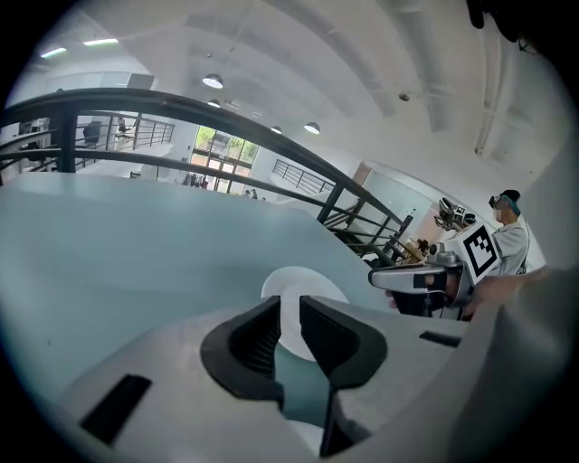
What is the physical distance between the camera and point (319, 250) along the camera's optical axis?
37.4 centimetres

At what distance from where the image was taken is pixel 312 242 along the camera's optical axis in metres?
0.392

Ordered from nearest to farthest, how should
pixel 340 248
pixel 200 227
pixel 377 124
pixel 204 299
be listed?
1. pixel 204 299
2. pixel 200 227
3. pixel 340 248
4. pixel 377 124

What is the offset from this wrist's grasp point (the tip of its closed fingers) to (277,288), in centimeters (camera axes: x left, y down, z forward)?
(3.0, 3.3, 8.7)

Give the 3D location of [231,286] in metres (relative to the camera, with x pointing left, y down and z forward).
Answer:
(0.082, 0.075, 0.168)

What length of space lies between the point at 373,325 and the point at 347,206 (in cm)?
437.7

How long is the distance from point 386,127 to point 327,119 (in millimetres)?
2698

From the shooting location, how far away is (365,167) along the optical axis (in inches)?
201.45

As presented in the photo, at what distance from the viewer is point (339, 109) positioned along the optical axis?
4.003m

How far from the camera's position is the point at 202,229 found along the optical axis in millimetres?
230

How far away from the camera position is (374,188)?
5.489 meters

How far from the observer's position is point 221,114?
14.16 inches

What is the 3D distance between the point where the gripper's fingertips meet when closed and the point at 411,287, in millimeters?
151

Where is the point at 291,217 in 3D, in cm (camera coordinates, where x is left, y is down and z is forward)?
(0.1, -4.8, 49.3)

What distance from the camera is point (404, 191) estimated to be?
15.281 ft

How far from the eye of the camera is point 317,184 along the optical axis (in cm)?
586.5

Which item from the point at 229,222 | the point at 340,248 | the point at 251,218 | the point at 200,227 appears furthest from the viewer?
the point at 340,248

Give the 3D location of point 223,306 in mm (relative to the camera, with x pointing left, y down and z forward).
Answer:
(81, 89, 139)

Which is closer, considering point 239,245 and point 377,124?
point 239,245

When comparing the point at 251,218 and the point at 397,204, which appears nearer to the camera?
the point at 251,218

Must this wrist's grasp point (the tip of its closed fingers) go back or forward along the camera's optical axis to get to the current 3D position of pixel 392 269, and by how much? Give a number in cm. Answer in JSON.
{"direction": "forward", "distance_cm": 6.3}

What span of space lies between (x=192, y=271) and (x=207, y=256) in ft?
0.122

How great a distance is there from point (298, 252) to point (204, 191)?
0.326 m

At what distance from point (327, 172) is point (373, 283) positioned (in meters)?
0.700

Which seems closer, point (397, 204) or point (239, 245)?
point (239, 245)

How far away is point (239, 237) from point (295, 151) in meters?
0.503

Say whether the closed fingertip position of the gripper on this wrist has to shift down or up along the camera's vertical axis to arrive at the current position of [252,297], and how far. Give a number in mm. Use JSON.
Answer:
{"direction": "down", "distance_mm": 36}
